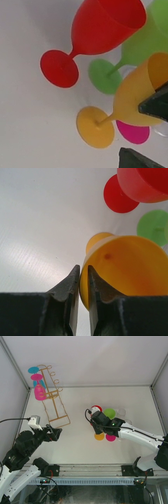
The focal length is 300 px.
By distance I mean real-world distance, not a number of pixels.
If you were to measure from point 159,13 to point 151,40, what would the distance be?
0.064m

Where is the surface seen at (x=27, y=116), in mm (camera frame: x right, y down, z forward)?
(-86, 49, 453)

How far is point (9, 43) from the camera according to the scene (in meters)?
0.501

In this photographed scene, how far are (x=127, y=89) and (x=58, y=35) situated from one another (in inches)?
8.58

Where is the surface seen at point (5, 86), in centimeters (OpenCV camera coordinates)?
(-12.1, 0.4, 45.7)

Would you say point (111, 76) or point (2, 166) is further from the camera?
point (111, 76)

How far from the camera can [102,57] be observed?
23.86 inches

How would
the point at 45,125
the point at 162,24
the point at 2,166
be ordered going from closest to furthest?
the point at 2,166
the point at 45,125
the point at 162,24

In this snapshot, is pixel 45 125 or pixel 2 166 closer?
pixel 2 166

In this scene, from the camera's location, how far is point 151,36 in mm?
452

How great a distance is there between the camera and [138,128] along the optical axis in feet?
1.855

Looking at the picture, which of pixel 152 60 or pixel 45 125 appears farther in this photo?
pixel 45 125

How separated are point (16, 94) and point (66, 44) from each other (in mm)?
157

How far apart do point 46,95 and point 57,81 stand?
38 mm

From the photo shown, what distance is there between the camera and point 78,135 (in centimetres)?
48.9

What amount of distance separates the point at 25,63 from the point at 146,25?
19.4 cm

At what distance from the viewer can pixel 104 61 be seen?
1.971ft

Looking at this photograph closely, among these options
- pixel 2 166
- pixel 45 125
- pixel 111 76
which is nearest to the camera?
pixel 2 166

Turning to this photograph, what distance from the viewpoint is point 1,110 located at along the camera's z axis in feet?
1.426

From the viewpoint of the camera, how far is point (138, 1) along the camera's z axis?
0.446 metres

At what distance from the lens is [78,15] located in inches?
16.83

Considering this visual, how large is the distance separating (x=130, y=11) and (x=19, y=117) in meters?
0.219

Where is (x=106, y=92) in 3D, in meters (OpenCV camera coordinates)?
(0.039, 0.017, 0.566)
